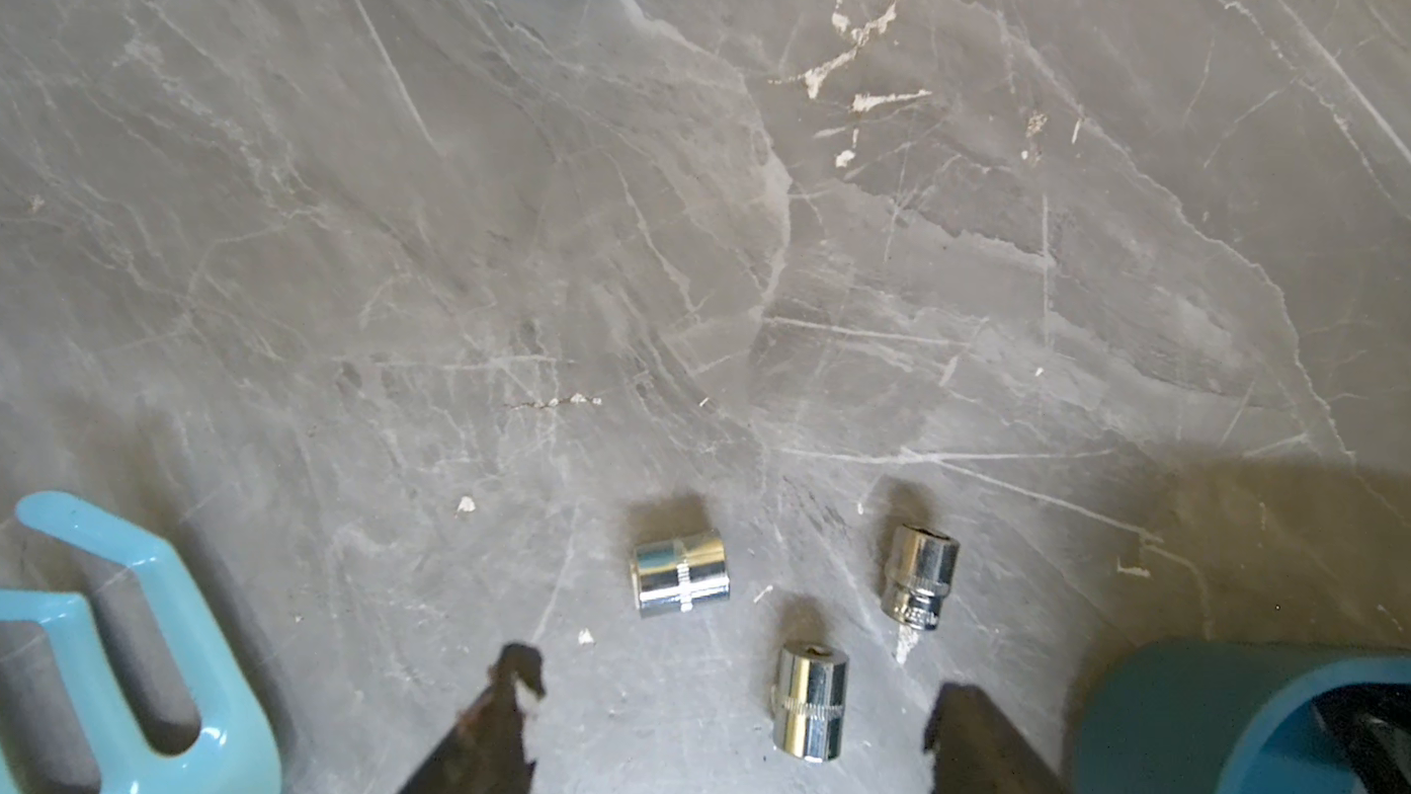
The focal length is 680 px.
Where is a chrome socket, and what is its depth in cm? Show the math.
Location: (680, 574)
Edge pixels: (632, 584), (727, 565)
Apparent span = sqrt((727 - 632)^2 + (584 - 565)^2) = 97 px
Physical span ≈ 2.6 cm
Depth = focal length * physical span / apparent span = 680 * 2.6 / 97 = 18.2 cm
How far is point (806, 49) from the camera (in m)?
0.231
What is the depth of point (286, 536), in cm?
18.6
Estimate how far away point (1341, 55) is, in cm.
27.3
